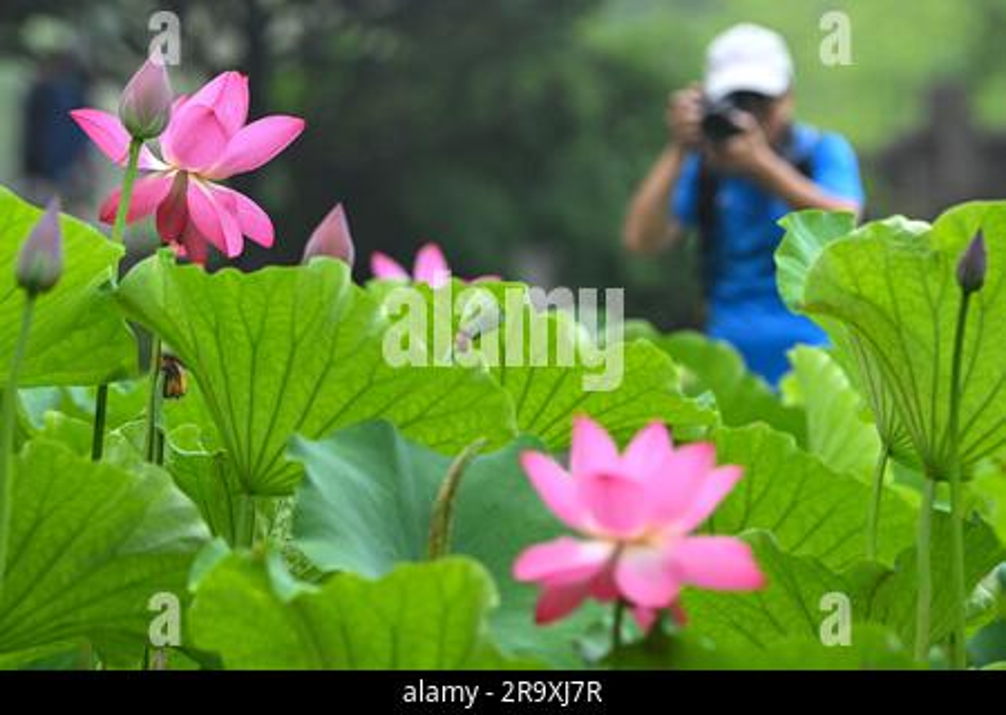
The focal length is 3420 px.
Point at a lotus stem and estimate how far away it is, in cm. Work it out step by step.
Position in the image: (957, 497)
Opposite edges: (957, 666), (962, 291)
Size in pixels = √((962 - 957)² + (666 - 291)²) = 375 px
True size ≈ 48.9 cm
Distance from the camera = focal length × true size / size in pixels = 3420 × 48.9 / 375 = 446.0 cm
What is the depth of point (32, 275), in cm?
432.9
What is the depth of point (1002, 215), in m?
4.540
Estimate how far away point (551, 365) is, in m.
4.817
